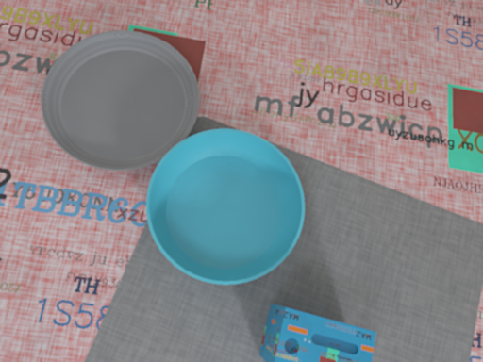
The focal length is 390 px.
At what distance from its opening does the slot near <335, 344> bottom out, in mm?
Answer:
5 mm
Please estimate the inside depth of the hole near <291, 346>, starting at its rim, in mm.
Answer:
7 mm
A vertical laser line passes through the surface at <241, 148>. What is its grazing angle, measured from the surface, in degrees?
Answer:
28 deg
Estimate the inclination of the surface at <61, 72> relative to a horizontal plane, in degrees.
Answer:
39 deg
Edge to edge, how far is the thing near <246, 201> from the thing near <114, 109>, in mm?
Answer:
9 mm
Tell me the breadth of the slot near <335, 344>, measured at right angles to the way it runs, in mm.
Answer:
8 mm
